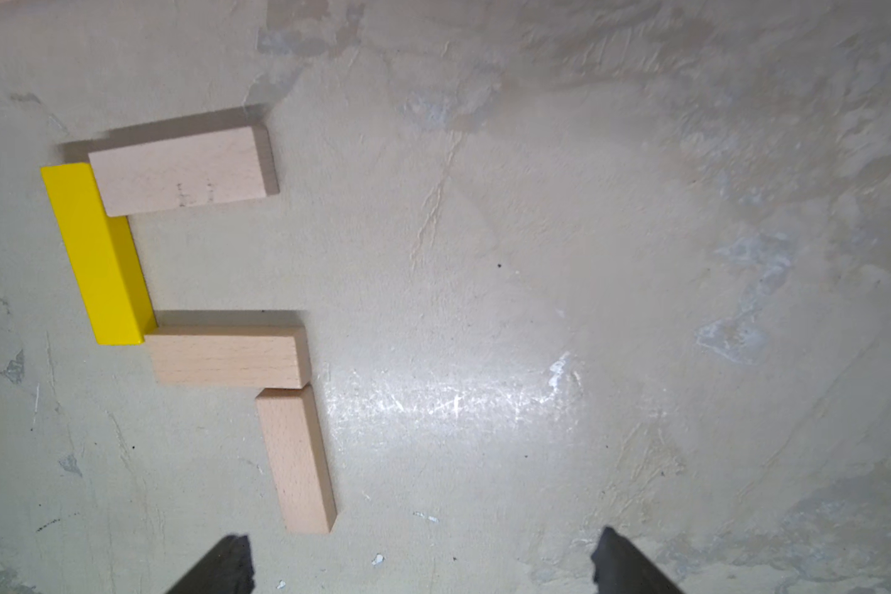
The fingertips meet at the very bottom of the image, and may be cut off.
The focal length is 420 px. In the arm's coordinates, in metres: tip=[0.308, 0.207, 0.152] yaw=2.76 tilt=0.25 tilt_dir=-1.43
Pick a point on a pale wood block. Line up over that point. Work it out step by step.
Pale wood block: pixel (288, 420)
Where the gripper would land: (457, 364)
Error right in the image ≈ -0.094 m
Error up in the image ≈ -0.034 m
Image right, in the arm's axes = (cos(yaw), sin(yaw)) = (cos(2.76), sin(2.76)) = (-0.928, 0.372)
Image up, in the arm's axes = (-sin(yaw), cos(yaw)) = (-0.372, -0.928)
Move = error right × image right + error up × image up = -0.094 × (-0.928, 0.372) + (-0.034) × (-0.372, -0.928) = (0.100, -0.003) m
Goal = tip + move = (0.308, 0.207) + (0.100, -0.003) = (0.408, 0.204) m
Distance to move = √(0.100² + (-0.003)²) = 0.100 m
Lined up already (within 0.02 m)? 0.100 ≥ 0.02, so no
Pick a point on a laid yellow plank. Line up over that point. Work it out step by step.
Laid yellow plank: pixel (100, 245)
Where the gripper would land: (457, 364)
Error right in the image ≈ -0.190 m
Error up in the image ≈ 0.057 m
Image right, in the arm's axes = (cos(yaw), sin(yaw)) = (cos(2.76), sin(2.76)) = (-0.928, 0.372)
Image up, in the arm's axes = (-sin(yaw), cos(yaw)) = (-0.372, -0.928)
Move = error right × image right + error up × image up = -0.190 × (-0.928, 0.372) + 0.057 × (-0.372, -0.928) = (0.155, -0.124) m
Goal = tip + move = (0.308, 0.207) + (0.155, -0.124) = (0.463, 0.083) m
Distance to move = √(0.155² + (-0.124)²) = 0.198 m
Lined up already (within 0.02 m)? 0.198 ≥ 0.02, so no
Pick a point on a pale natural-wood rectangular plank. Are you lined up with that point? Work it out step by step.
Pale natural-wood rectangular plank: pixel (200, 355)
Where the gripper would land: (457, 364)
Error right in the image ≈ -0.142 m
Error up in the image ≈ 0.001 m
Image right, in the arm's axes = (cos(yaw), sin(yaw)) = (cos(2.76), sin(2.76)) = (-0.928, 0.372)
Image up, in the arm's axes = (-sin(yaw), cos(yaw)) = (-0.372, -0.928)
Move = error right × image right + error up × image up = -0.142 × (-0.928, 0.372) + 0.001 × (-0.372, -0.928) = (0.131, -0.054) m
Goal = tip + move = (0.308, 0.207) + (0.131, -0.054) = (0.439, 0.153) m
Distance to move = √(0.131² + (-0.054)²) = 0.142 m
Lined up (within 0.02 m)? 0.142 ≥ 0.02, so no
